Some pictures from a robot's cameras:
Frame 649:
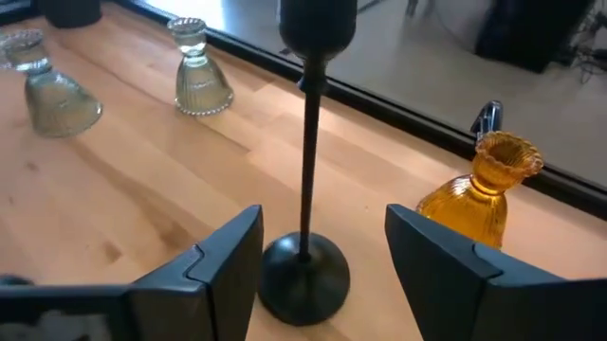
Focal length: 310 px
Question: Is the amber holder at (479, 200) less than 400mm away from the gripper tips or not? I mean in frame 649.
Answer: Yes.

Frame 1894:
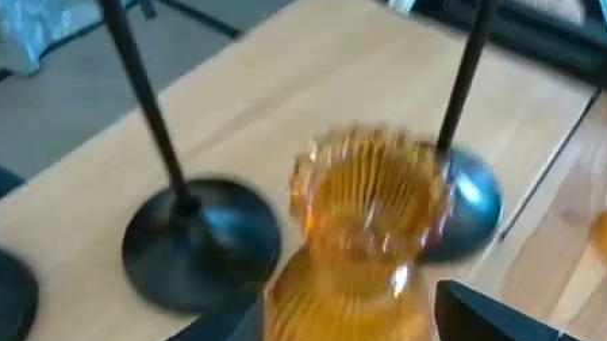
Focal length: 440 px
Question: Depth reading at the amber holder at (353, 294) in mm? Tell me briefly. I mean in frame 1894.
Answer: 131mm, roughly.

